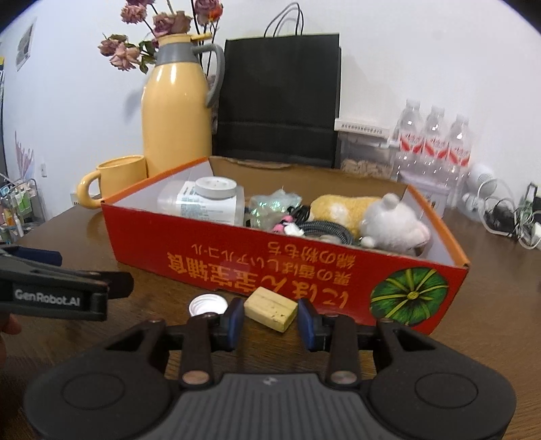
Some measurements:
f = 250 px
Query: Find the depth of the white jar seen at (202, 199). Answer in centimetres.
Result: 22.1
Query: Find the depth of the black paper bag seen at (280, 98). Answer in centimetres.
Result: 44.0
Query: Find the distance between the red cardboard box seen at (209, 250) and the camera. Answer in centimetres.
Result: 18.9
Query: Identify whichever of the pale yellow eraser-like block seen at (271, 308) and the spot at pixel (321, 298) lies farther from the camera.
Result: spot at pixel (321, 298)
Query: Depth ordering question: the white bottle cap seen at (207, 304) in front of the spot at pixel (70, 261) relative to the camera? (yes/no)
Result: yes
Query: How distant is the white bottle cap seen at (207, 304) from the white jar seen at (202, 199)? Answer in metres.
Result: 0.094
